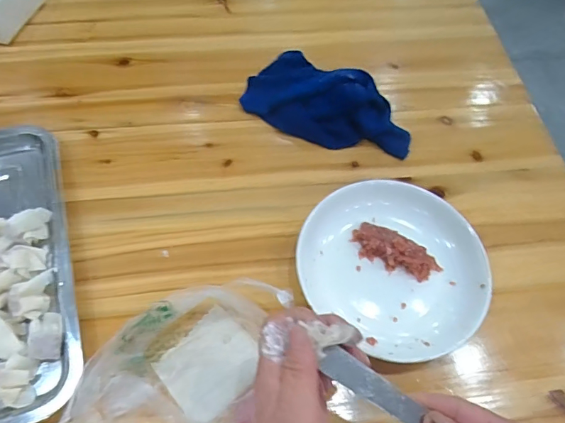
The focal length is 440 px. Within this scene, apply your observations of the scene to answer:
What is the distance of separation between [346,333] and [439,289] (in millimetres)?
172

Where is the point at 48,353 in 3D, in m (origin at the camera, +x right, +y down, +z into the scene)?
(-0.191, 0.116, 0.358)

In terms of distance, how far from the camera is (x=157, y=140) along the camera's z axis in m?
0.501

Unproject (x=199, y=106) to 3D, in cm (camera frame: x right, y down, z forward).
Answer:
(-10.1, -12.7, 52.9)

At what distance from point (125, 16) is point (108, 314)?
16.90 inches

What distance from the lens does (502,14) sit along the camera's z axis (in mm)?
1611

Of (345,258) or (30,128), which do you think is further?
(30,128)

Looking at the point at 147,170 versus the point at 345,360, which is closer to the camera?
the point at 345,360

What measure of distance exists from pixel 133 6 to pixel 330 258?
1.541 feet

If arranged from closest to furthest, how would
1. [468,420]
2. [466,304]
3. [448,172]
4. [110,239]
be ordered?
[468,420] → [466,304] → [110,239] → [448,172]

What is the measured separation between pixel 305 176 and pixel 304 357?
24.9 cm

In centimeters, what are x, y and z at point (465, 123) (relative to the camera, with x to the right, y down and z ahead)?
(22.2, -10.7, 53.1)

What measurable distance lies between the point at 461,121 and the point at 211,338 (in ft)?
1.272

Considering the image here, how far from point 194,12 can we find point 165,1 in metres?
0.048

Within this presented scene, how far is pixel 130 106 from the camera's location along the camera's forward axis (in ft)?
1.718

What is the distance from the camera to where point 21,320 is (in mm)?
376

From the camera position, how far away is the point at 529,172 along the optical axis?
19.69 inches

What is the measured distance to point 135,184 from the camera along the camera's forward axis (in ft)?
1.550

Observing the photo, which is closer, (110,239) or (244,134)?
(110,239)

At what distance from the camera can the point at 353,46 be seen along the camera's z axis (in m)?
0.613

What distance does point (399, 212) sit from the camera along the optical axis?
440mm

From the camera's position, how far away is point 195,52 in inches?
23.01

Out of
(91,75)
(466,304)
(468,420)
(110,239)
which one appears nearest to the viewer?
(468,420)
